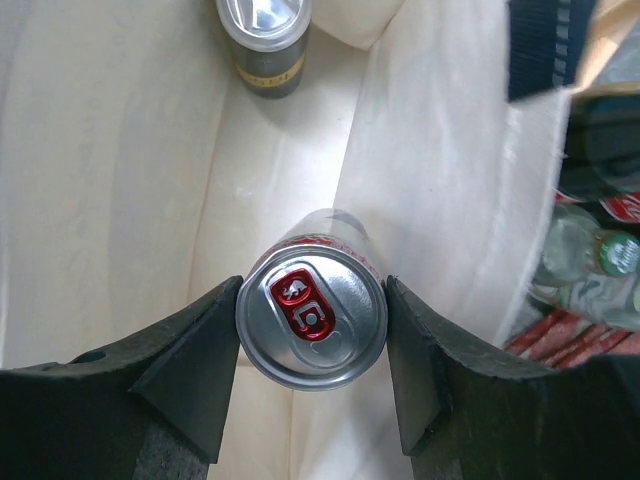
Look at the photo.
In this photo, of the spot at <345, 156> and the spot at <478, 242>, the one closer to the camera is the spot at <478, 242>.
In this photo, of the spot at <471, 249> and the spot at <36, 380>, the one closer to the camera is the spot at <36, 380>.
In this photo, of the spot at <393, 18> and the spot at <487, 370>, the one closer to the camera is the spot at <487, 370>.
